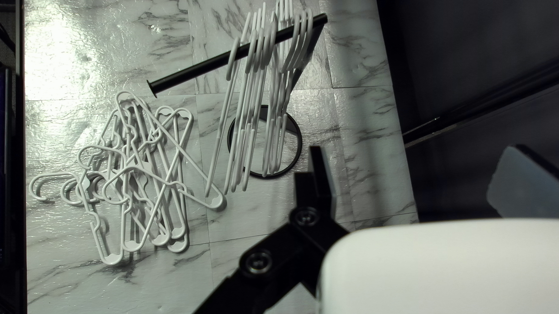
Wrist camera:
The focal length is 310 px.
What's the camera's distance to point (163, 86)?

30.3cm.

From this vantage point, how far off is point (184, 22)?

That's 67.0cm.

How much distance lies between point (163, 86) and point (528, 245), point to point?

My estimate is 30.3cm.

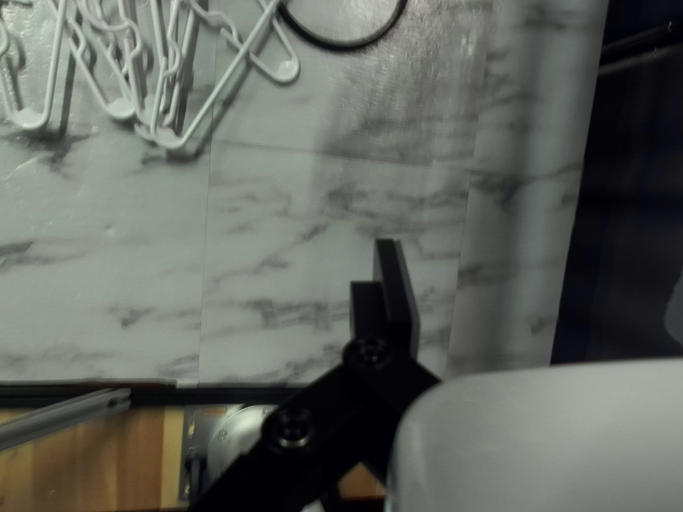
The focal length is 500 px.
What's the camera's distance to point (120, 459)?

49.4cm.

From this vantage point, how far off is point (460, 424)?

That's 7.0cm.

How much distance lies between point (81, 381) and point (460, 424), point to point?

My estimate is 49.1cm.

